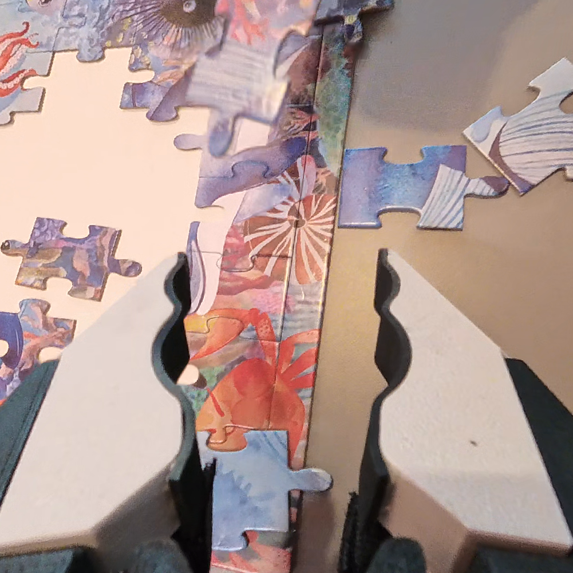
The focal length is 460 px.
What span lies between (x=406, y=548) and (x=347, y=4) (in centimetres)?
21.7

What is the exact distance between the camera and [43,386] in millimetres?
84

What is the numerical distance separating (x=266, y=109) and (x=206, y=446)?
12.5cm

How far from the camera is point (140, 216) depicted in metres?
0.208

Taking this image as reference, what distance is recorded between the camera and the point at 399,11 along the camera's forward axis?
0.202m

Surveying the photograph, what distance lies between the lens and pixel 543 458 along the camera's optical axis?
0.070 m

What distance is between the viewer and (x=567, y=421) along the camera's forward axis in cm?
7.7

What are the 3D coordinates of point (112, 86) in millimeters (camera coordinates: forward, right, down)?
(230, -86, -97)

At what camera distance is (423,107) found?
189 mm

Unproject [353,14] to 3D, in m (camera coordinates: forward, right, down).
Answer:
(0.205, 0.029, -0.117)

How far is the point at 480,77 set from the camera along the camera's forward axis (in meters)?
0.186

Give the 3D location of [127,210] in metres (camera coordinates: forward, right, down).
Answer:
(0.210, -0.072, -0.034)

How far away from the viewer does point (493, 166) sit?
17.6 cm

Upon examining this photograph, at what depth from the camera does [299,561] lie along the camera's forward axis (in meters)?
0.156
